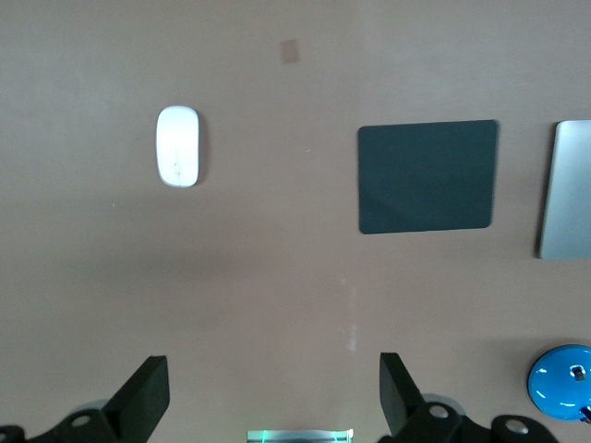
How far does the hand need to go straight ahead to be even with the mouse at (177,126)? About 35.4 cm.
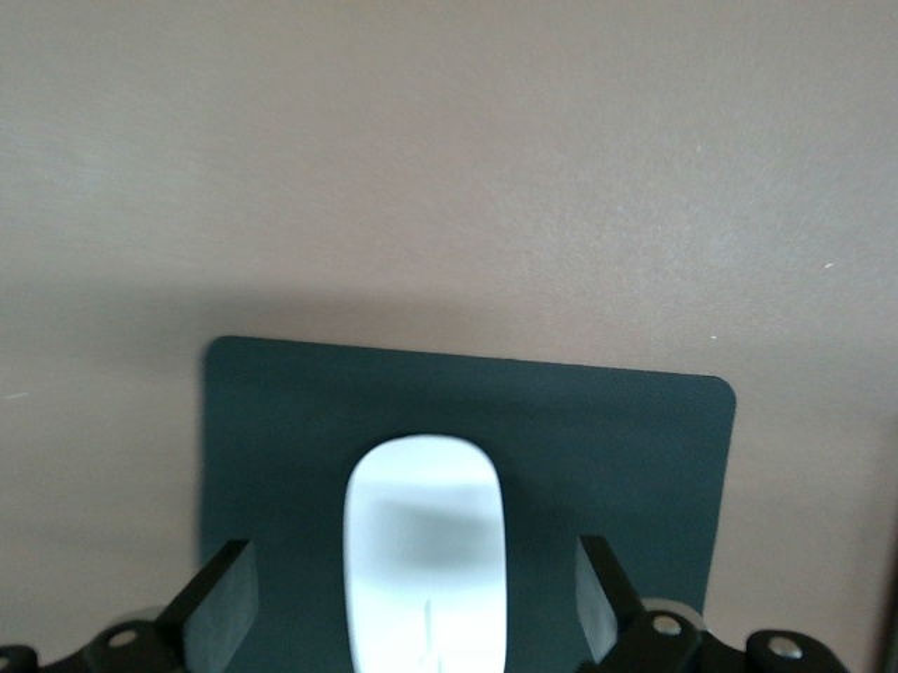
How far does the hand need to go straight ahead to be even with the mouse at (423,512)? About 3.6 cm.
